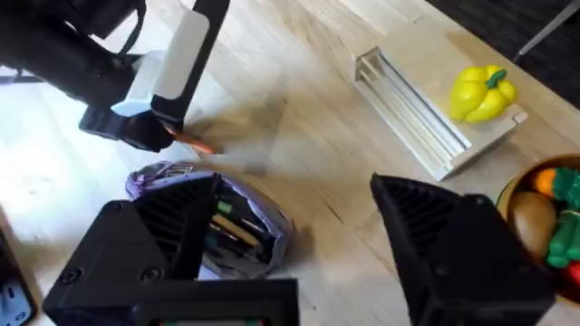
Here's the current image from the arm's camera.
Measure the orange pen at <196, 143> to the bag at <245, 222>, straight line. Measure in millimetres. 139 millimetres
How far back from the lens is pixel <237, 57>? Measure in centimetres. 51.8 centimetres
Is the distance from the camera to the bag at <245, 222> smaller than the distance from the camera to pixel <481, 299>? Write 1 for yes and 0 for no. 0
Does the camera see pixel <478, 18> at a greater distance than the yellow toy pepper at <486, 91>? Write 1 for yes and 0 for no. 1
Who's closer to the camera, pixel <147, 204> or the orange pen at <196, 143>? pixel <147, 204>
